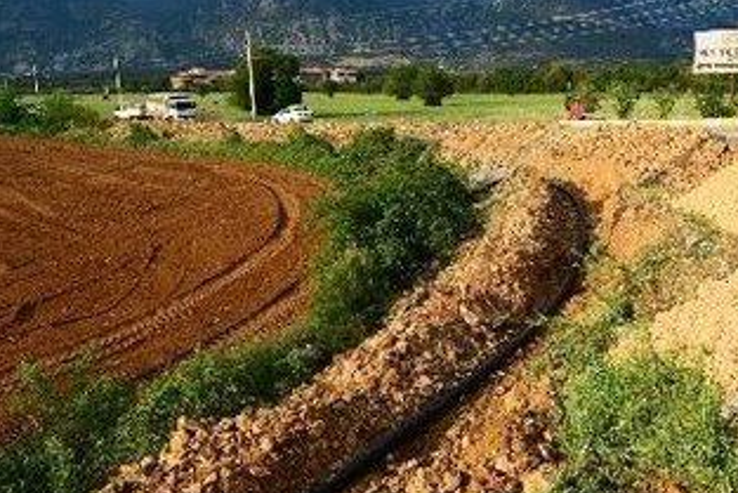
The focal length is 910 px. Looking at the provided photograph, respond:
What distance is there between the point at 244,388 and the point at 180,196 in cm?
1651

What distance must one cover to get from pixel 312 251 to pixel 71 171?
1977 centimetres

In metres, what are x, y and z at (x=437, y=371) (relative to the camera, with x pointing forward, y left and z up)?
(10.62, -0.81, -1.44)

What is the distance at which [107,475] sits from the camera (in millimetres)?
9441

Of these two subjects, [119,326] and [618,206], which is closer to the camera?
[119,326]

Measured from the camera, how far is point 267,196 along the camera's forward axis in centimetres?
2534

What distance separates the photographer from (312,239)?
19.1 meters

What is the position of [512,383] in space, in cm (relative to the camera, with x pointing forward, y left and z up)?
(1029, -164, -155)

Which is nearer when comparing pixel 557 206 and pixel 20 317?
pixel 20 317

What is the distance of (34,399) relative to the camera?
1094cm

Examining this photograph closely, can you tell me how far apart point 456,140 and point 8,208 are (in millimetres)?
14449

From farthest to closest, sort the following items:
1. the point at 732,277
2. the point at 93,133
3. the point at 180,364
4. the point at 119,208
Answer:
the point at 93,133 → the point at 119,208 → the point at 180,364 → the point at 732,277

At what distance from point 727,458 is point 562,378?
290cm

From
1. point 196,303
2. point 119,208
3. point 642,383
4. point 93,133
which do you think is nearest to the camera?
point 642,383

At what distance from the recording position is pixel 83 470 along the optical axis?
9.45 m

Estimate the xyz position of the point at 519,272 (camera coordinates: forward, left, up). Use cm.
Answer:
(1363, -229, -39)

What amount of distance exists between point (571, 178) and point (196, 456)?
1483 cm

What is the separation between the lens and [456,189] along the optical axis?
69.7 ft

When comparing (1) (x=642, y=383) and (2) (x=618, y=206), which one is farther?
(2) (x=618, y=206)

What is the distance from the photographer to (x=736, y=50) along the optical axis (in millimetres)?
46016

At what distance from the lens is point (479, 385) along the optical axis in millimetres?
10340

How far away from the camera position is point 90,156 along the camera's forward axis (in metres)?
40.7

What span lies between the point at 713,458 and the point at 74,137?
1868 inches
